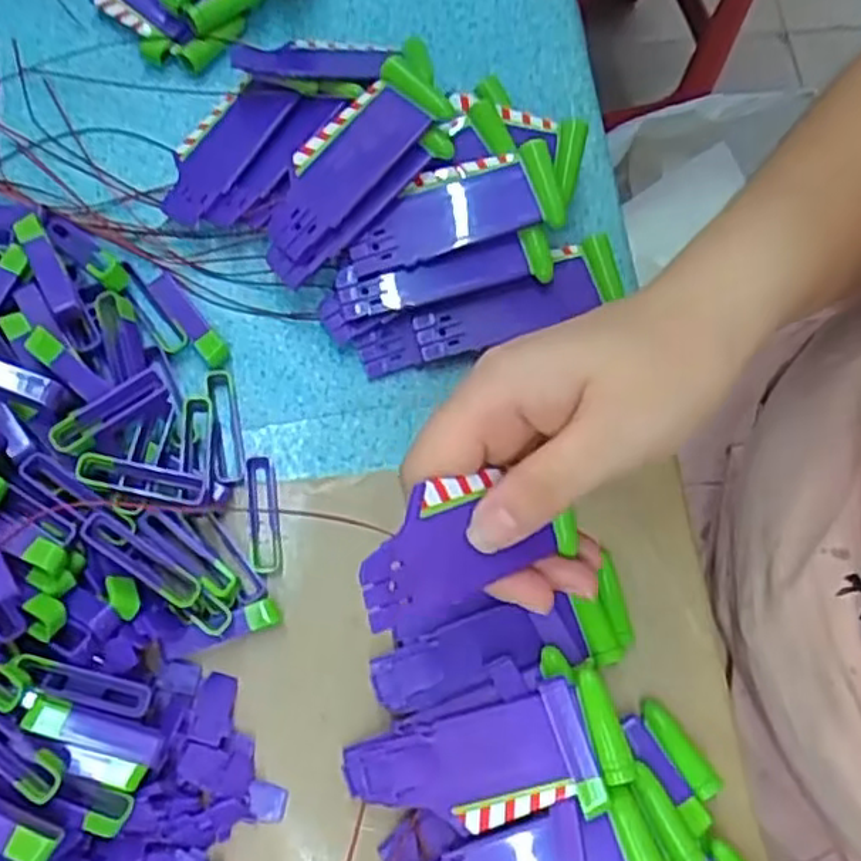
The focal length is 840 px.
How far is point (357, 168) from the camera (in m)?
0.339
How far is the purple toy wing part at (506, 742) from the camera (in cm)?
29.6
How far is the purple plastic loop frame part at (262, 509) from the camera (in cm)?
33.2
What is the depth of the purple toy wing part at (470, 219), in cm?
34.7
